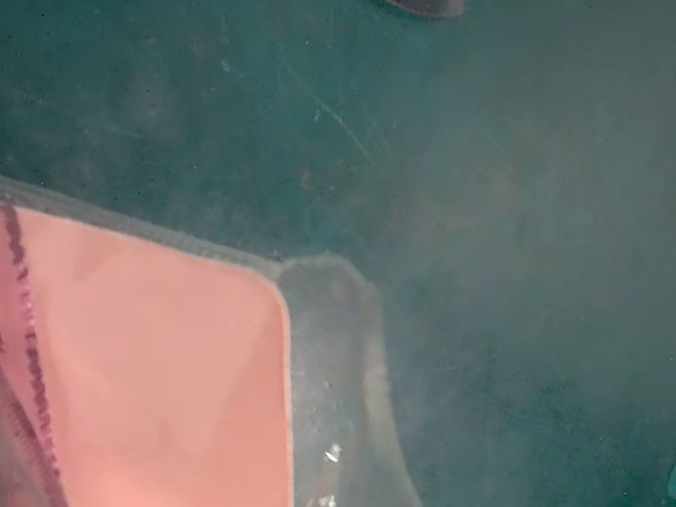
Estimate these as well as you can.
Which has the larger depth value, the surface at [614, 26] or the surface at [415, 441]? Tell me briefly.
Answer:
Probably the surface at [614, 26].
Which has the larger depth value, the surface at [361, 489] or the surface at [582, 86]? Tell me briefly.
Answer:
Probably the surface at [582, 86].
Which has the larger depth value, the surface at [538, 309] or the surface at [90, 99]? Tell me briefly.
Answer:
Probably the surface at [538, 309].
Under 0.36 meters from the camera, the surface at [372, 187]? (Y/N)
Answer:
Y
